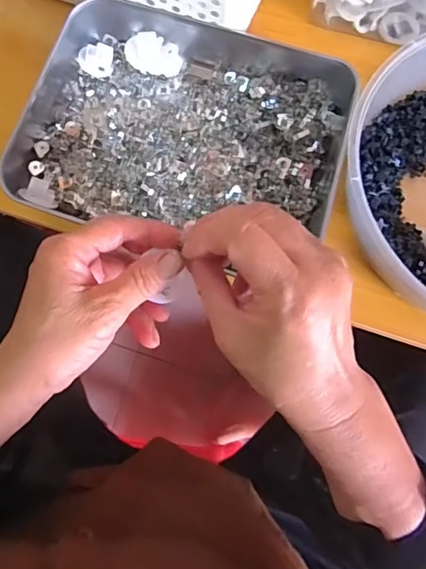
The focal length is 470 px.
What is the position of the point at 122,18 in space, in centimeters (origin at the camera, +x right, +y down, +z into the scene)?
(-8.3, -24.3, 38.9)

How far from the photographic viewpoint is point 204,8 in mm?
355

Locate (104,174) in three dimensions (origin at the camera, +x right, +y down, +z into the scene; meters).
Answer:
(-0.095, -0.097, 0.389)

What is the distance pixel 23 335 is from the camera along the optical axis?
24.6 centimetres

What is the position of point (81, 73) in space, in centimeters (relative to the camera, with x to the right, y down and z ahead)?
(-12.2, -19.5, 39.6)

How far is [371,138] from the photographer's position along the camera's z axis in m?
0.399

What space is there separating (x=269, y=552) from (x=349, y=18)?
1.438 ft

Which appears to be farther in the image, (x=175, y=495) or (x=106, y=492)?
(x=175, y=495)

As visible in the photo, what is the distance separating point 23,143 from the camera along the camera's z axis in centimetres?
37.5

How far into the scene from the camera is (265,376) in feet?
0.810

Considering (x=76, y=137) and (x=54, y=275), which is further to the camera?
(x=76, y=137)

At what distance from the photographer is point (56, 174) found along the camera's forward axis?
15.00 inches

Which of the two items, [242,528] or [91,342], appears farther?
[242,528]

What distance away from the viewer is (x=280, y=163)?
399 millimetres

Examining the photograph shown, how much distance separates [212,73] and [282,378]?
11.46 inches

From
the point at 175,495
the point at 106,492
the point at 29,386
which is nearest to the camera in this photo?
the point at 29,386

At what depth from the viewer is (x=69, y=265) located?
0.826ft

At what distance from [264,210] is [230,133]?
0.628 feet

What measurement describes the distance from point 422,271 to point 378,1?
0.229 metres

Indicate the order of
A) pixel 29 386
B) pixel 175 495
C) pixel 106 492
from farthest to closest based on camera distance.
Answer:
pixel 175 495
pixel 106 492
pixel 29 386

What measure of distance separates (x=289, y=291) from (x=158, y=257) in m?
0.080

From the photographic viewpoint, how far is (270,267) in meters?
0.219

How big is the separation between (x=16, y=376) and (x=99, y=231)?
87 millimetres
